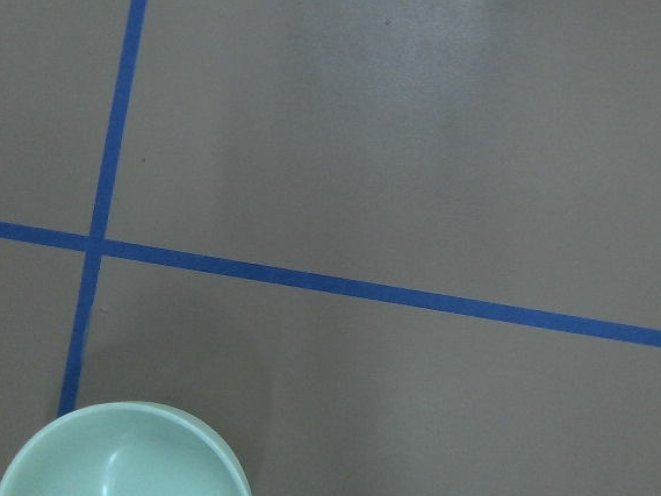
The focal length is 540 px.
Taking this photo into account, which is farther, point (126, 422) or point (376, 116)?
point (376, 116)

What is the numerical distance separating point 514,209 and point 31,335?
1.001ft

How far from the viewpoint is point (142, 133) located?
0.334m

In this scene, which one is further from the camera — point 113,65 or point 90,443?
point 113,65

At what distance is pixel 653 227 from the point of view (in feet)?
1.049

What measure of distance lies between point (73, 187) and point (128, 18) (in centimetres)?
11.1

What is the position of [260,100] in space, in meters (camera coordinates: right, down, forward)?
(-0.043, -0.091, 0.331)

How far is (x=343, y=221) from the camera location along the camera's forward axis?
32.7 cm

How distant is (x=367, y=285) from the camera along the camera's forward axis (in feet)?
1.069

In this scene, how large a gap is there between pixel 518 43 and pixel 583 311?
168mm

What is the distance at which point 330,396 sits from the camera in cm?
32.5

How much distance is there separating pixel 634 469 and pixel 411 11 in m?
0.309

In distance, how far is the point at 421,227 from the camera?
0.325 meters

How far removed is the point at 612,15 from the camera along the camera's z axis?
1.063 feet

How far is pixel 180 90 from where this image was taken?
334 millimetres

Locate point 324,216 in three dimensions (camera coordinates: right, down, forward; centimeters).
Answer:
(-0.3, -1.9, 32.8)

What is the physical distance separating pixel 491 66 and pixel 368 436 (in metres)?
0.237

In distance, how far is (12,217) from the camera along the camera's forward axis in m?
0.335

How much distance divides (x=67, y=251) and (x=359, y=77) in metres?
0.209

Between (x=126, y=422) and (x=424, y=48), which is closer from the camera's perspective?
(x=126, y=422)

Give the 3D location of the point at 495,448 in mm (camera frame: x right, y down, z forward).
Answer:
(99, 121, 320)
